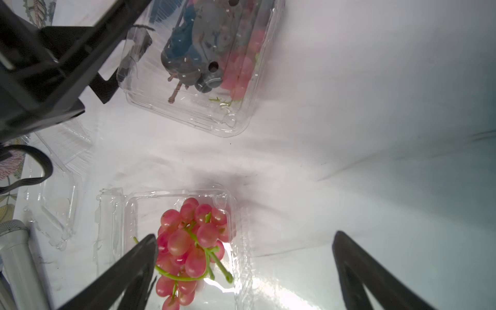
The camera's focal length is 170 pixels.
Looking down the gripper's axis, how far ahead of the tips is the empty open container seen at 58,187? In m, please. 0.211 meters
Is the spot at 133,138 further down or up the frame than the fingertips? up
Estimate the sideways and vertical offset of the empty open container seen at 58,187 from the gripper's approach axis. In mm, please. 368 millimeters to the left, then 131 millimeters down
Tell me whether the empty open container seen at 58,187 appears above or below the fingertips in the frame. above
